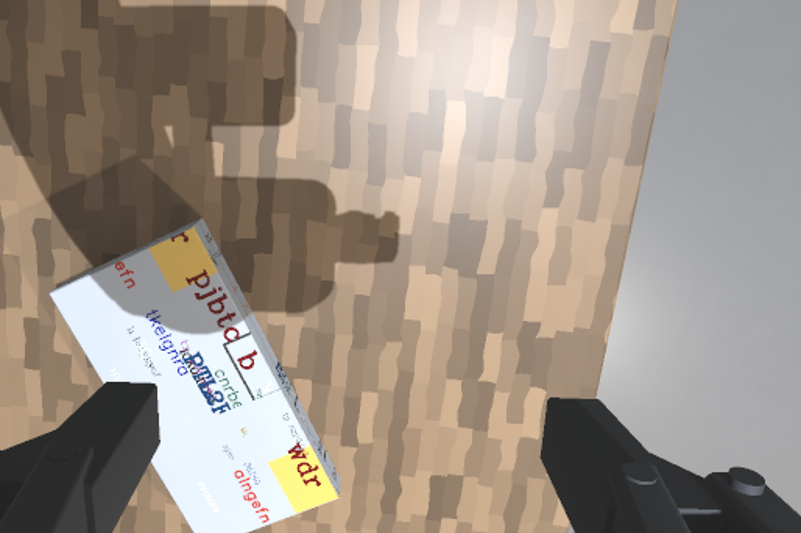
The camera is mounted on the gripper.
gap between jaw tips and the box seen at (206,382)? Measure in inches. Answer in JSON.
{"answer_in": 10.2}
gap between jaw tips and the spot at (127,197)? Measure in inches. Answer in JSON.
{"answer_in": 10.9}
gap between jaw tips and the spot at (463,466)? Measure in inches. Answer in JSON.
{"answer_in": 11.8}
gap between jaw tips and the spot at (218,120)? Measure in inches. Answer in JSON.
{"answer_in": 10.1}
